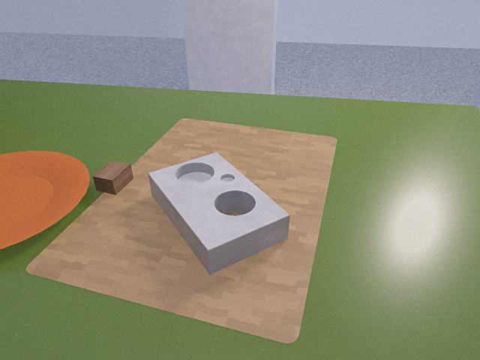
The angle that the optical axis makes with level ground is 34°.
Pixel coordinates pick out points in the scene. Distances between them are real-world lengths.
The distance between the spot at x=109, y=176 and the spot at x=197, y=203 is 13.4 cm.
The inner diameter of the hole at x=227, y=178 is 1.7 cm.
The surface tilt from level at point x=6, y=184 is 0°.
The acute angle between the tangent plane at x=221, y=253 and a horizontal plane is 90°.
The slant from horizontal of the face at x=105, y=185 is 90°.
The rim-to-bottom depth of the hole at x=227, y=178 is 0.5 cm.
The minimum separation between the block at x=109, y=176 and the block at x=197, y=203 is 4.2 cm.
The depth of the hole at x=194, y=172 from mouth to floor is 1.4 cm.
